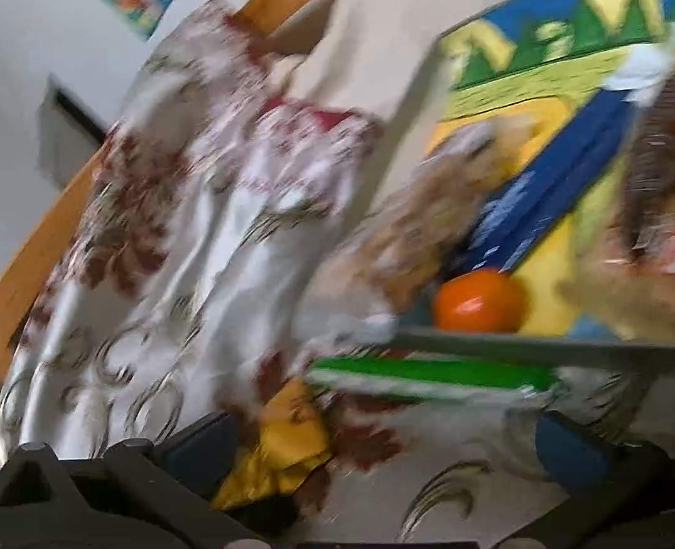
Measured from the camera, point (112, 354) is 37.8 cm away.
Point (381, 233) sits 18.5 cm from the camera.
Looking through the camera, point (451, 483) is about 16.0 cm away.
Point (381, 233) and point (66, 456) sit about 32.6 cm from each other.
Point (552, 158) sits 19.5 cm from the camera.
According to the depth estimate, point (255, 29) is 53.7 cm from the camera.
